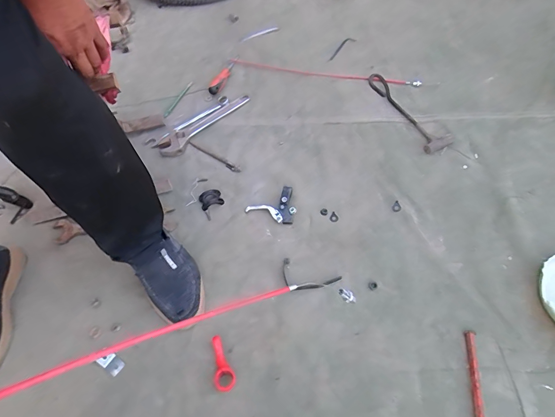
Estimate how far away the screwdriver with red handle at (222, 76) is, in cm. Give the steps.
Opposite edges: (233, 63), (210, 93)
Physical size: about 11.1 cm
Size in pixels = sqrt((233 - 210)^2 + (93 - 63)^2) = 38 px
Focal length: about 340 px
Distance = focal length * physical size / size in pixels = 340 * 11.1 / 38 = 99.3 cm
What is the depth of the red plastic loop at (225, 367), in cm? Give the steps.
Opposite edges: (219, 336), (223, 392)
Physical size: about 9.4 cm
Size in pixels = sqrt((223 - 219)^2 + (392 - 336)^2) = 56 px
Distance = focal length * physical size / size in pixels = 340 * 9.4 / 56 = 57.1 cm
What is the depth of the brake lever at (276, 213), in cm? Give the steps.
Opposite edges: (244, 209), (296, 209)
Physical size: about 11.1 cm
Size in pixels = 296 - 244 = 52 px
Distance = focal length * physical size / size in pixels = 340 * 11.1 / 52 = 72.6 cm
